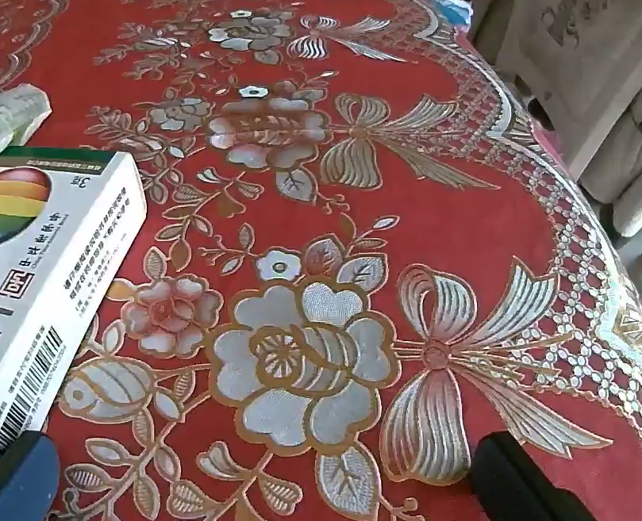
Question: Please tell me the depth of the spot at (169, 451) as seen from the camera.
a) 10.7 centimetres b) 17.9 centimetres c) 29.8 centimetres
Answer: a

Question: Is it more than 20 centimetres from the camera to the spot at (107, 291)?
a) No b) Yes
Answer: a

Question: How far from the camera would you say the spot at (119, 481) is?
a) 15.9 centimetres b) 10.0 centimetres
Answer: b

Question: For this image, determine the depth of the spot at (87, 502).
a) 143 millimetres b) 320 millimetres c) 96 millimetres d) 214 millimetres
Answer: c

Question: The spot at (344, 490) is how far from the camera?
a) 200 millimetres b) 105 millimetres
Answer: b

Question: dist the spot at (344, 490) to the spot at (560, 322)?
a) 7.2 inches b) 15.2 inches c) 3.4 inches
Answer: c

